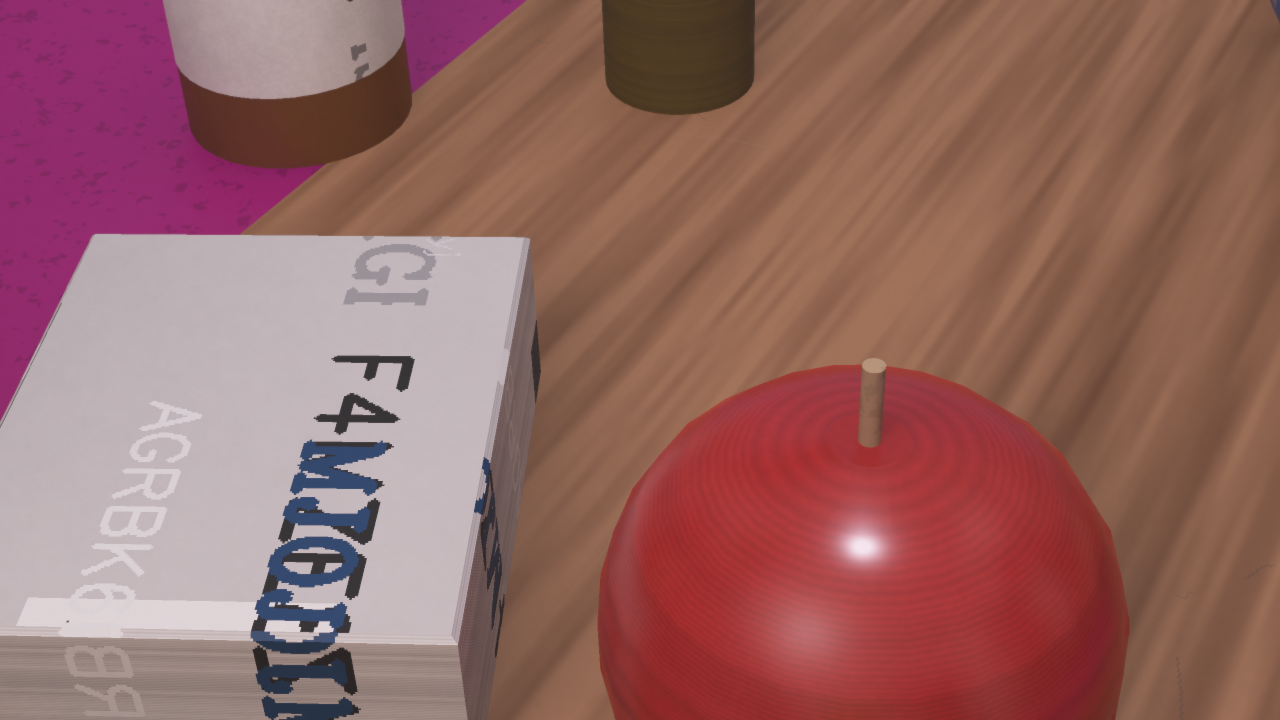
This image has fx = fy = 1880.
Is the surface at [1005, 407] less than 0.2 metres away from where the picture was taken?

no

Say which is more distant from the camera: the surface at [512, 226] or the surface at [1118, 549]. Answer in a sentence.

I think the surface at [512, 226].

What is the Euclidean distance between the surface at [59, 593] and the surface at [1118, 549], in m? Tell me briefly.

0.143 metres

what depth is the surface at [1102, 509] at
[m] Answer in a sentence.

The camera is 0.272 metres from the surface at [1102, 509].

